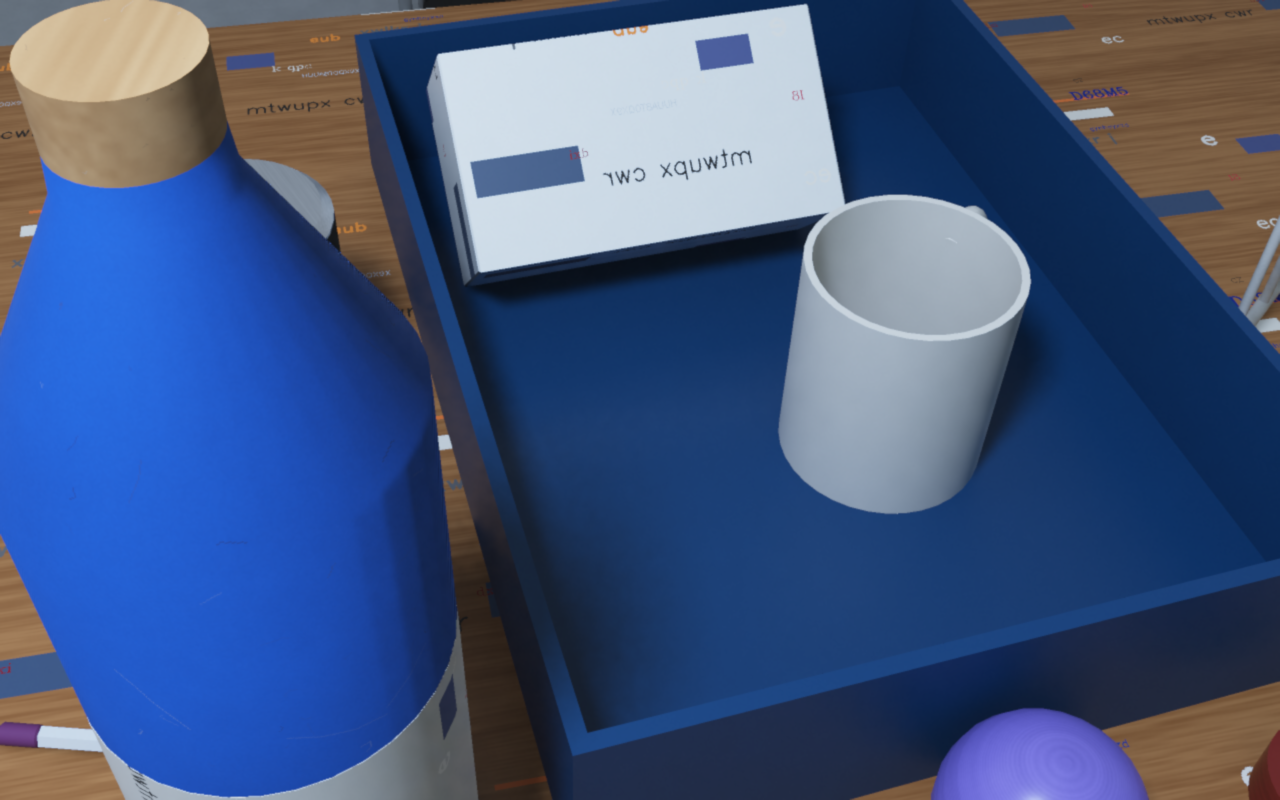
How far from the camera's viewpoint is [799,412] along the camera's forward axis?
55.3 cm

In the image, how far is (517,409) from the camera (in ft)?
1.95

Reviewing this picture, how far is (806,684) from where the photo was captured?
417 mm

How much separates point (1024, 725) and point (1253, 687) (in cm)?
13.6

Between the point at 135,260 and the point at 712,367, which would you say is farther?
the point at 712,367

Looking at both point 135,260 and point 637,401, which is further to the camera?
point 637,401

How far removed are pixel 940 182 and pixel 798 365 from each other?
219 mm

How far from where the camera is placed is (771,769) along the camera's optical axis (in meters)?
0.44

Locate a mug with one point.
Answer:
[891, 386]

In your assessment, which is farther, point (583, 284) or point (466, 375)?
point (583, 284)

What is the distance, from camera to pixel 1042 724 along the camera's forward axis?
1.389 ft

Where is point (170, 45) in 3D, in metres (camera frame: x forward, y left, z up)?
(0.220, 0.074, 0.056)

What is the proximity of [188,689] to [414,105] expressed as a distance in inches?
18.52

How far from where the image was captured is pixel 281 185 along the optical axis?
0.52m

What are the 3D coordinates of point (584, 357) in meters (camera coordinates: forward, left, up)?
(0.617, 0.025, 0.019)

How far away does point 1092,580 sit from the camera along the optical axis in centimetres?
53.8

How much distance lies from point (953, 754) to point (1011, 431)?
19.5cm

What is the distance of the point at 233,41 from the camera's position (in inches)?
31.28
